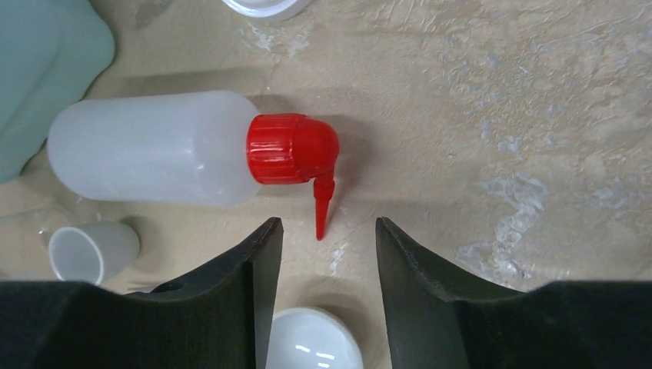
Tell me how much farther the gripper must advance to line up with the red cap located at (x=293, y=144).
2.5 centimeters

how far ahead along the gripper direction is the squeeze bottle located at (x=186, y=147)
3.0 centimeters

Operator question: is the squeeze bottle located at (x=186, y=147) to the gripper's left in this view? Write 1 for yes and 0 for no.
1

